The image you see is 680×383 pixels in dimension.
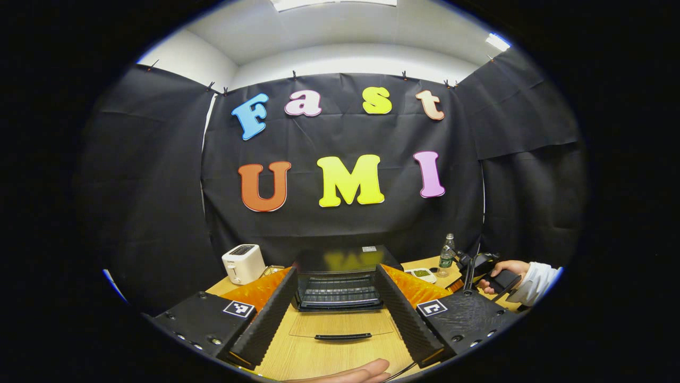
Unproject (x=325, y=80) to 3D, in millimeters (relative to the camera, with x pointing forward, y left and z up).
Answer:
(860, 76, 840)

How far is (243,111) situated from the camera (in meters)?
0.83

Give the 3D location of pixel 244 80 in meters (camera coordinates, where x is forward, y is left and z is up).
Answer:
(0.841, 0.707, 0.986)

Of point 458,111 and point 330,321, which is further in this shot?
point 458,111

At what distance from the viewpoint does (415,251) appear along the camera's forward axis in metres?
0.79

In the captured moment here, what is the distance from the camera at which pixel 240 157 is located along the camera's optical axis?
83.0 cm

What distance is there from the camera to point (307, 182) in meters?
0.83

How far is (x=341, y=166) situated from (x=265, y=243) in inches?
23.61

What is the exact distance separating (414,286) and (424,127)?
1026mm

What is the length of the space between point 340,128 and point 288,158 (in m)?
0.34

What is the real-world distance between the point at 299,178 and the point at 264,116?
0.50 metres

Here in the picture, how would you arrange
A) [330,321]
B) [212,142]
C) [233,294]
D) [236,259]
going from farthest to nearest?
1. [212,142]
2. [236,259]
3. [330,321]
4. [233,294]

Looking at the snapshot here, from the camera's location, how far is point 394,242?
0.79 m

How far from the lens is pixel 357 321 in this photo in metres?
0.35

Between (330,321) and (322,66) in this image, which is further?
(322,66)

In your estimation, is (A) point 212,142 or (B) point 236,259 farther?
(A) point 212,142

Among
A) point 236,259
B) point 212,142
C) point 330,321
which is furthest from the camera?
point 212,142

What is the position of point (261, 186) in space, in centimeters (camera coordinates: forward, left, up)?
(82.8, 39.9, 5.2)

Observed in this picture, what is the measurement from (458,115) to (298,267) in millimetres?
1292

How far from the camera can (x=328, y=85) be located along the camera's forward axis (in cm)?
86.3

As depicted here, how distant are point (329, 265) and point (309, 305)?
167 mm

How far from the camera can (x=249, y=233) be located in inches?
31.43

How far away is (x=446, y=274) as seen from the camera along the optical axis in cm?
48.4
